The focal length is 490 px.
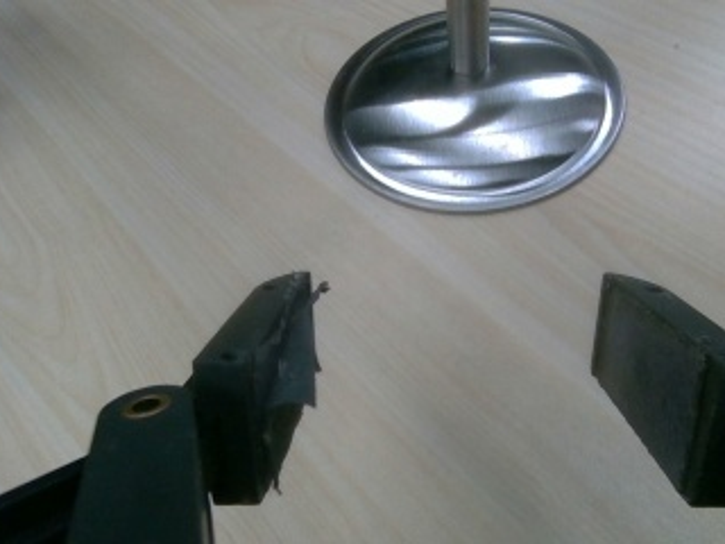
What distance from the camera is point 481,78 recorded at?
0.767 feet

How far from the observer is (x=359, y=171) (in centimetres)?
23.0

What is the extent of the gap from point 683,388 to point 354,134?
0.641 ft

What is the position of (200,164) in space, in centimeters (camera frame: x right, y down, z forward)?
(-8.0, -5.4, 25.5)

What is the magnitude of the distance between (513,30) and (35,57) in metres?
0.297

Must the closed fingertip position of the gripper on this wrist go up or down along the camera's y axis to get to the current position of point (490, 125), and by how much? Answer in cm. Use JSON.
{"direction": "up", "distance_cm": 7.4}

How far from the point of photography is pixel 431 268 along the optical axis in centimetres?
19.8

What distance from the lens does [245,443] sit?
0.071 metres

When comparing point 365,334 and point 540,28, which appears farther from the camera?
point 540,28

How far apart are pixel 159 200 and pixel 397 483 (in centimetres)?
17.4

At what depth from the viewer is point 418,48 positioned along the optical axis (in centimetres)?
25.8

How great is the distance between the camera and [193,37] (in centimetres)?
31.3

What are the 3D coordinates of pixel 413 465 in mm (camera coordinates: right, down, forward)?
(17, 64, 163)

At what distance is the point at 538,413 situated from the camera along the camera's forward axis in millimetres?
162

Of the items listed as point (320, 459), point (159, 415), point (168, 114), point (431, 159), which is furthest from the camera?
point (168, 114)

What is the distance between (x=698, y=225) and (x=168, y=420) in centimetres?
20.2

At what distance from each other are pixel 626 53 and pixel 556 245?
126 millimetres

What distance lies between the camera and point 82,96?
0.302 metres

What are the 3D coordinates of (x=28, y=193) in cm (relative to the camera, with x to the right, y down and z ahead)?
(-17.0, -4.0, 26.8)

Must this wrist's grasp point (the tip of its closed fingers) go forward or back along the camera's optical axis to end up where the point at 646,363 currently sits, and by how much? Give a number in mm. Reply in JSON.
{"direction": "back", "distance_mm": 32}

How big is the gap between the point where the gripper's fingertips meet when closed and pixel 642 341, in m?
0.042

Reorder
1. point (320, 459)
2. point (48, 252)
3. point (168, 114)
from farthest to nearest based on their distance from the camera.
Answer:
point (168, 114) → point (48, 252) → point (320, 459)

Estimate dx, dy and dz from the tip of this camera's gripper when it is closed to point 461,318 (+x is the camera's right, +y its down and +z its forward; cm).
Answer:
(1.8, 1.1, 7.4)

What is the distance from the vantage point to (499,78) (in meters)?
0.235

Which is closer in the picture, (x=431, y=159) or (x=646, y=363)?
(x=646, y=363)

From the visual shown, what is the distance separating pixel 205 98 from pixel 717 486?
28.4cm

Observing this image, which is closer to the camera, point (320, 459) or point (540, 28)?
point (320, 459)
